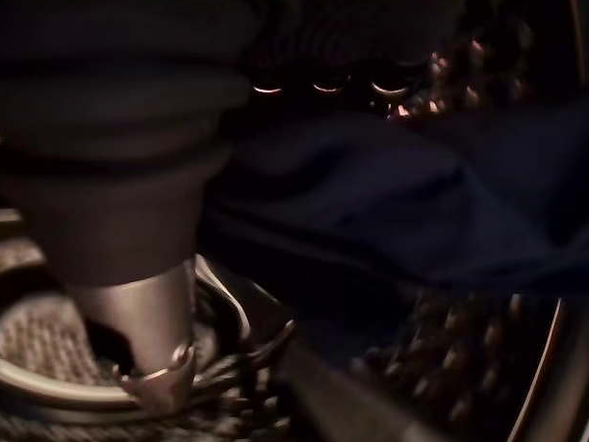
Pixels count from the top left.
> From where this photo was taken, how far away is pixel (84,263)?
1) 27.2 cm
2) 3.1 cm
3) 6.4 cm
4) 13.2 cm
3) 6.4 cm
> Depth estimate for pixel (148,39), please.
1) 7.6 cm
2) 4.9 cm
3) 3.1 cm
2) 4.9 cm
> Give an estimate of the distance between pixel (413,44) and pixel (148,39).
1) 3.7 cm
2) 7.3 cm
2) 7.3 cm
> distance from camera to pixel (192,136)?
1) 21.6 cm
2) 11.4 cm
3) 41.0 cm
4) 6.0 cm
4) 6.0 cm
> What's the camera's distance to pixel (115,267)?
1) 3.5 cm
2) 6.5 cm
2) 6.5 cm
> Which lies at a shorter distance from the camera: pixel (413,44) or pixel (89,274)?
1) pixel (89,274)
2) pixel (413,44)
1) pixel (89,274)
